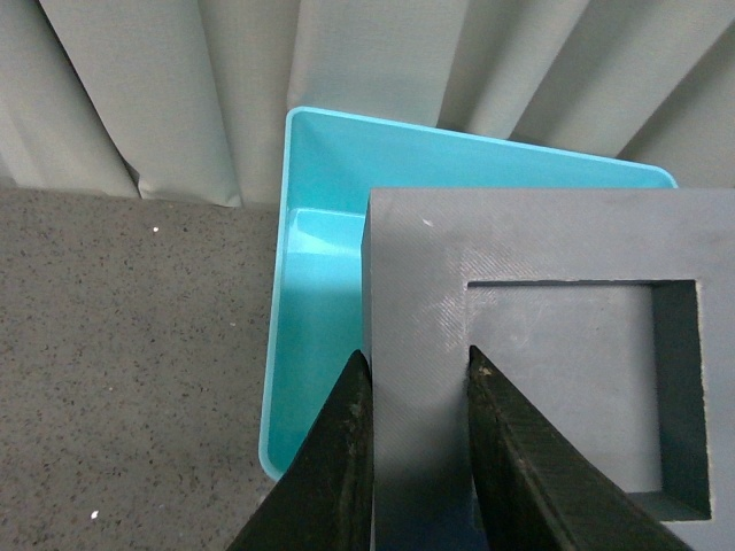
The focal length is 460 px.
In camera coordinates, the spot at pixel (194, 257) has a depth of 14.2 inches.
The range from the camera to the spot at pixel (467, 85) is 12.9 inches.
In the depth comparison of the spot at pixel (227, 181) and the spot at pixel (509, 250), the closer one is the spot at pixel (509, 250).
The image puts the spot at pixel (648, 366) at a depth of 4.2 inches.
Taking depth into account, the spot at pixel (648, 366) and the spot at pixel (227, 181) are 13.2 inches apart.
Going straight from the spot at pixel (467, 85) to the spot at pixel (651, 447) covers 11.3 inches.
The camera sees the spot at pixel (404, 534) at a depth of 3.4 inches.
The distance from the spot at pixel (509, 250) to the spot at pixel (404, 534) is 2.4 inches.
